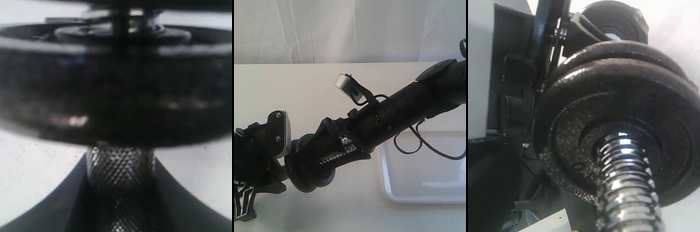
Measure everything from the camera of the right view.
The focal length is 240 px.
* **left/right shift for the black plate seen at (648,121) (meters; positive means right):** 0.015
